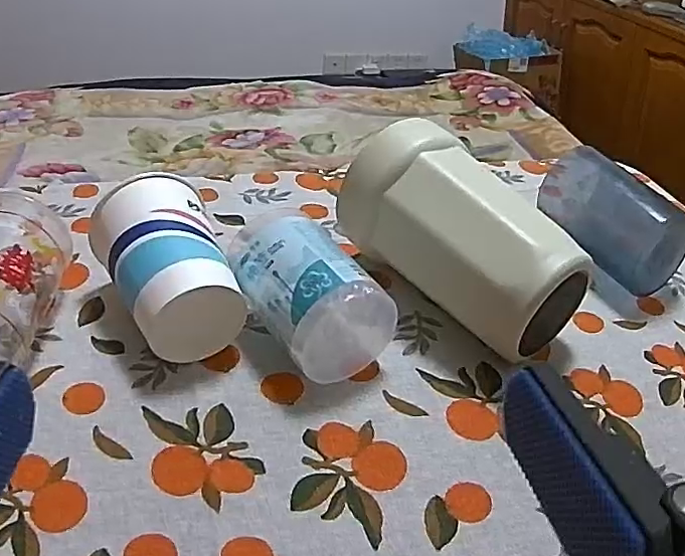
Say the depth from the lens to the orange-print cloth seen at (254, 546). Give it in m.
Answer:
approx. 0.226 metres
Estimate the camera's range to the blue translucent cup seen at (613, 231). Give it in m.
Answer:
approx. 0.372 metres
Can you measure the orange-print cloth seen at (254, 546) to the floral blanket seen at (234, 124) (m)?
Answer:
approx. 1.142 metres
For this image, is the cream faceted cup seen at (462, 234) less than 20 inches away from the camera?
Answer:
yes
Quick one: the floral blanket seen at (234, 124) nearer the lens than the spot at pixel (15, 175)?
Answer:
no
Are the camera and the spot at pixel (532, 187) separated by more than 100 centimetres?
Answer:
no
